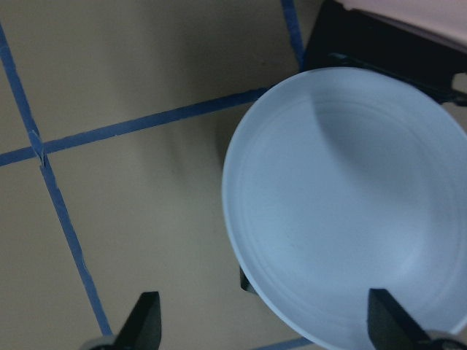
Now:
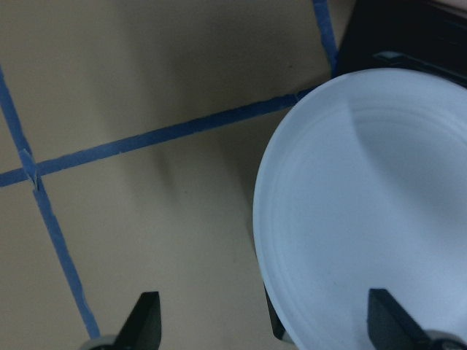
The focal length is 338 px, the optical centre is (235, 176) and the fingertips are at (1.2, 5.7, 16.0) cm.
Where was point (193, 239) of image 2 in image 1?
[179, 213]
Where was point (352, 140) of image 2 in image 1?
[314, 128]
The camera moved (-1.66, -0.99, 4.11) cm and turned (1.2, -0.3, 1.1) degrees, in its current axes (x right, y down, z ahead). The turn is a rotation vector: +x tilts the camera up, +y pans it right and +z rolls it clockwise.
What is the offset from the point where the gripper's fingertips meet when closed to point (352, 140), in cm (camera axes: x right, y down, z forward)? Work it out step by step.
In image 1: (314, 128)
Lens distortion: small
Corrected for the turn = (314, 128) rotated by (-1.2, 0.3, -1.1) degrees = (315, 134)
Shift in x = 315 - 352 = -37 px
Pixels from centre = 315 - 235 = 80 px
Depth = (focal length × move right - pixels from centre × move ahead) / shift = (338 × (-1.66) - 80 × 4.11) / (-37) = (-561.08 - 328.8) / (-37) = -889.88 / (-37) = 24.1 cm
Right of the camera = (x - centre x) × depth / focal length = (352 - 235) × 24.1 / 338 = 8.3 cm
Down from the camera = (y - centre y) × depth / focal length = (140 - 176) × 24.1 / 338 = -2.6 cm
Offset = (right, down, depth) - fingertips = (8.3, -2.6, 24.1) - (1.2, 5.7, 16.0) = (7.1, -8.3, 8.1) cm
Is that point where the fingertips would close? no
